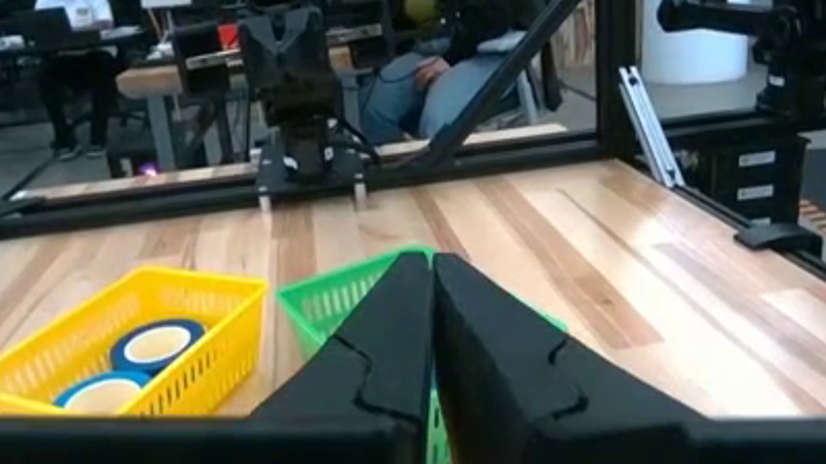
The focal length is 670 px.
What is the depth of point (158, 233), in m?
0.710
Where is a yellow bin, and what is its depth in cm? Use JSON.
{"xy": [197, 386], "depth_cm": 38.1}
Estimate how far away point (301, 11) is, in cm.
57.0
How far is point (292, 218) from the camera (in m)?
0.711
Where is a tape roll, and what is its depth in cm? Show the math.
Position in the image: (148, 351)
Opposite edges: (117, 370), (191, 321)
Apparent span = sqrt((191 - 117)^2 + (370 - 321)^2) = 89 px
True span: about 5.8 cm
Distance from the camera = focal length * true span / apparent span = 670 * 5.8 / 89 = 43.7 cm
